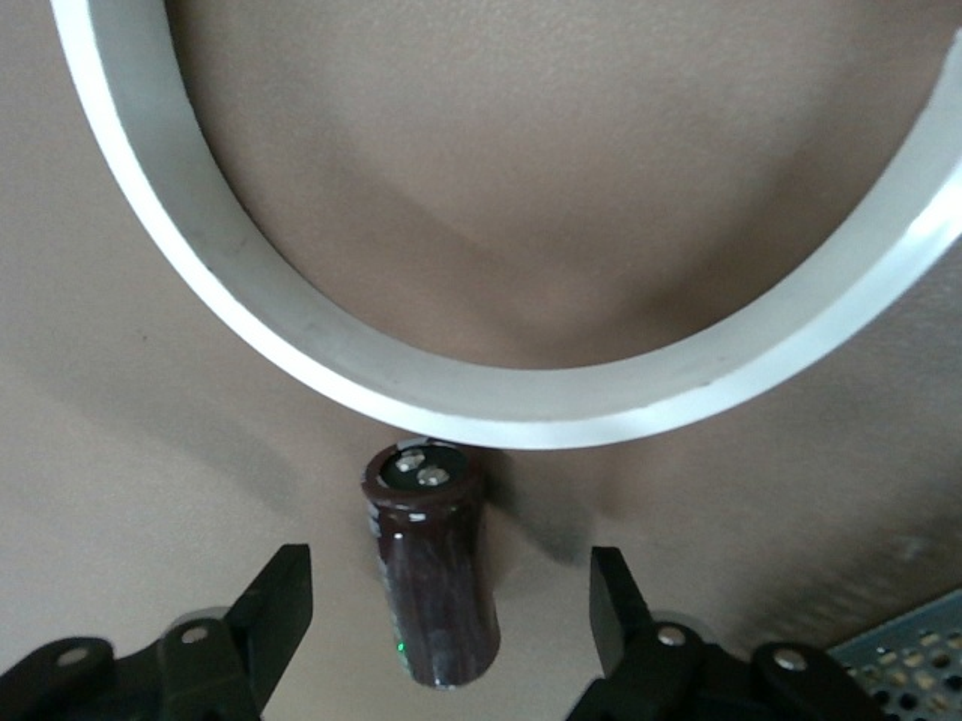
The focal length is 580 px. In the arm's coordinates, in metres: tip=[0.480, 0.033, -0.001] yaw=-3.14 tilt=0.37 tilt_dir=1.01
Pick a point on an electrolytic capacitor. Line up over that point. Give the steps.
Electrolytic capacitor: pixel (432, 559)
Where the gripper would land: (449, 587)
Error right in the picture ≈ 0.001 m
Error up in the picture ≈ 0.024 m
Picture right, in the arm's axes = (cos(yaw), sin(yaw)) = (cos(-3.14), sin(-3.14)) = (-1.000, -0.002)
Picture up, in the arm's axes = (-sin(yaw), cos(yaw)) = (0.002, -1.000)
Move = error right · picture right + error up · picture up = 0.001 · (-1.000, -0.002) + 0.024 · (0.002, -1.000) = (-0.001, -0.024) m
Target = tip + move = (0.480, 0.033) + (-0.001, -0.024) = (0.479, 0.009) m
Length of the move = √((-0.001)² + (-0.024)²) = 0.024 m
Lined up before the move (within 0.02 m)? 0.024 ≥ 0.02, so no
